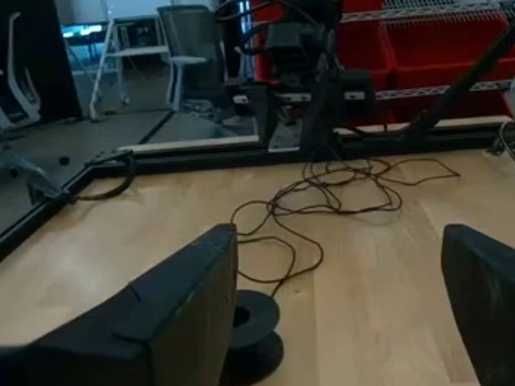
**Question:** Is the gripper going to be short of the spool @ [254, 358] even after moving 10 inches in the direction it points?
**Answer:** No.

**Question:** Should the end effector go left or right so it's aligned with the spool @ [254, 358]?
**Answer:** My answer: left.

